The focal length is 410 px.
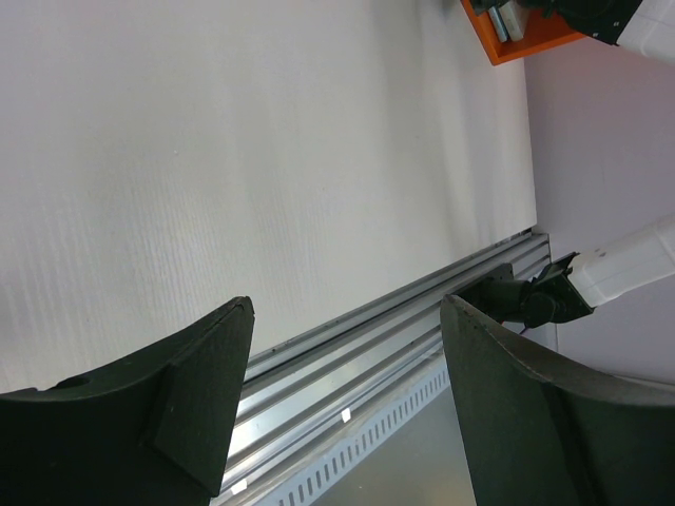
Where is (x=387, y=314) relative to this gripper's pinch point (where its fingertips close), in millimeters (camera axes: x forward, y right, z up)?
(325, 50, -51)

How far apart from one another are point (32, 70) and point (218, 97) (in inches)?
4.61

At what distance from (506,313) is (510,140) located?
318 millimetres

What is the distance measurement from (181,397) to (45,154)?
22.0cm

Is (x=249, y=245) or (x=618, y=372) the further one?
(x=618, y=372)

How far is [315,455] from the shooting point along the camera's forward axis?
1.278 feet

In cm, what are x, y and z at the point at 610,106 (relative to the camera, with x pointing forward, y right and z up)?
(71.3, 46.8, 25.7)

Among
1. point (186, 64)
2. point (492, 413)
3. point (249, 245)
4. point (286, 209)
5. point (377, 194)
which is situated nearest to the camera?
point (492, 413)

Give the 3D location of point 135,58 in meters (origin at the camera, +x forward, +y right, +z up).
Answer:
(0.269, -0.137, 0.129)

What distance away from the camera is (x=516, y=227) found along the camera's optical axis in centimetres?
73.6

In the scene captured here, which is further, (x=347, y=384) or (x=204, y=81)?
(x=347, y=384)

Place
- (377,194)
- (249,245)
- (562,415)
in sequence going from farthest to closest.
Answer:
(377,194) → (249,245) → (562,415)

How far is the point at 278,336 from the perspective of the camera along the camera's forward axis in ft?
1.18

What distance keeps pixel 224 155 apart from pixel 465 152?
39.5 cm

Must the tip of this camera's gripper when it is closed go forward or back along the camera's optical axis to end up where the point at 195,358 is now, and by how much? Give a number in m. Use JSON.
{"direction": "back", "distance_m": 0.055}

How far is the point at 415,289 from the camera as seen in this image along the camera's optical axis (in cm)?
51.2

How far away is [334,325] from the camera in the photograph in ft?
1.35

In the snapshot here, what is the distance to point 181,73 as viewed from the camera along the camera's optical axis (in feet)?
0.96

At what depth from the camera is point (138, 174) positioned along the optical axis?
0.27 meters

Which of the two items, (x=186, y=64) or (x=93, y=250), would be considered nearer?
(x=93, y=250)

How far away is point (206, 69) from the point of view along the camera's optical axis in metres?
0.30

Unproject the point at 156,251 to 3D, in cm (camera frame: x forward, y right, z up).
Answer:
(28.1, -12.8, 0.2)

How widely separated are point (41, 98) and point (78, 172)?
4.4 cm

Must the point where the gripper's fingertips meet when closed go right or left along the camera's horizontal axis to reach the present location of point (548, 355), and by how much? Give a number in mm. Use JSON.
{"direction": "right", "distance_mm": 44}

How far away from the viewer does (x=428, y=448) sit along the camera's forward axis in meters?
0.54

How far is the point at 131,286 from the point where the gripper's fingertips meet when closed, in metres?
0.18

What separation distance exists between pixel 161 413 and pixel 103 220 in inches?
8.65
